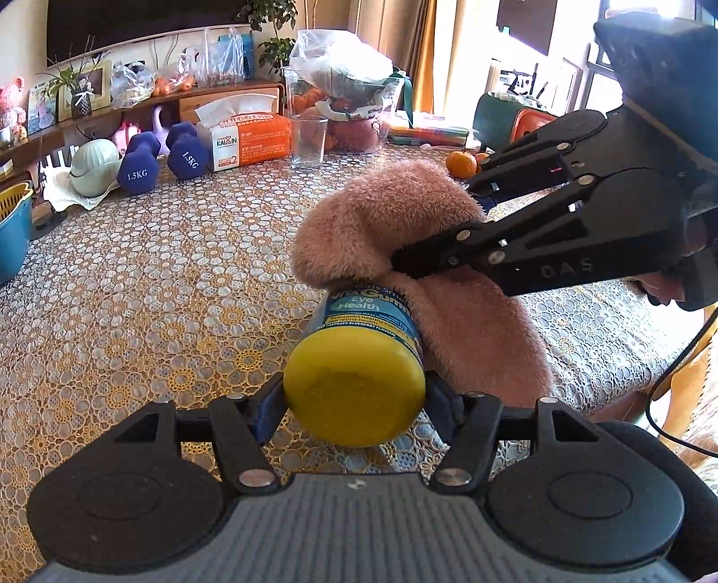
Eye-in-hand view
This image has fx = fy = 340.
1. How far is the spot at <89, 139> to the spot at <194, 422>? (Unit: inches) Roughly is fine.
They're about 82 in apart.
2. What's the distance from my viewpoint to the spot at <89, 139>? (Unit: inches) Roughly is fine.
Close to 50 in.
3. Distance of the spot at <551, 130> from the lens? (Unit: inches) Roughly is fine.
I'd say 6 in.
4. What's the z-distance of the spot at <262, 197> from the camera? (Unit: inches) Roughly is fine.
Approximately 16 in.
